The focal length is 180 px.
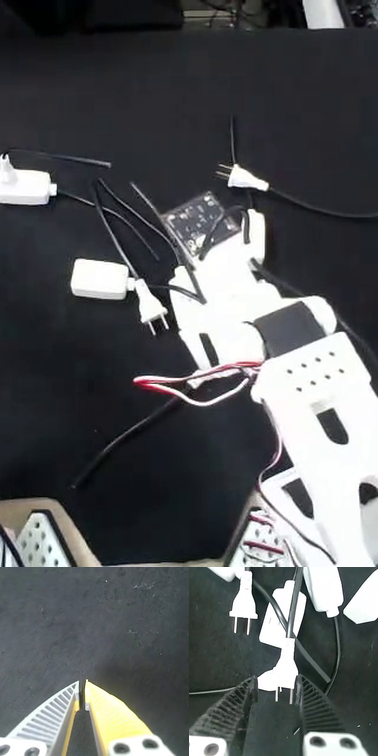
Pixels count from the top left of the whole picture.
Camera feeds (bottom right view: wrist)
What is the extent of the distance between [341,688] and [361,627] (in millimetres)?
63

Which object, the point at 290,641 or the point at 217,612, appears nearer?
the point at 290,641

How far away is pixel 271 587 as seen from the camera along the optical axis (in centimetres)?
16.8

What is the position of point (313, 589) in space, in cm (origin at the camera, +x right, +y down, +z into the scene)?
(2.6, -6.2, 15.6)

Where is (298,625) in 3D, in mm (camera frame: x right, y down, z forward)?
(13, -31, 157)

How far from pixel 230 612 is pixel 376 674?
154 mm

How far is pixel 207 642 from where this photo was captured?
17.1cm

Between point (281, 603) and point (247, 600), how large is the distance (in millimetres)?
30

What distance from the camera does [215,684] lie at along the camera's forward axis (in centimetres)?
17.8

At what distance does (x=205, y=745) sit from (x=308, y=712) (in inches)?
2.02

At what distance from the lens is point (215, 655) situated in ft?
0.570

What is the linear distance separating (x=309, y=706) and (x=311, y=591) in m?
0.105

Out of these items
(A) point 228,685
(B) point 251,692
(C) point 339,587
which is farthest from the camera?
(A) point 228,685

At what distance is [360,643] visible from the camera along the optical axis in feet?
0.596

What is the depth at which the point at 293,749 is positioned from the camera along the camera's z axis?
0.634 feet

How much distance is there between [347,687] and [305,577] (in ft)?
0.373

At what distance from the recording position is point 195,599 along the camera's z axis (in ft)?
0.541

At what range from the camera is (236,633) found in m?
0.172

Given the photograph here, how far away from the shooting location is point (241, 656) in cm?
17.6

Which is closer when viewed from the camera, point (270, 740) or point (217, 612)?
point (217, 612)

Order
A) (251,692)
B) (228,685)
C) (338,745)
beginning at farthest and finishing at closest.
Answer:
(228,685)
(251,692)
(338,745)

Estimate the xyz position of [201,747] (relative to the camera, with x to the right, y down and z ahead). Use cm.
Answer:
(-3.3, 3.4, 7.0)

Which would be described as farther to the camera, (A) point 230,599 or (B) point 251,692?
(A) point 230,599
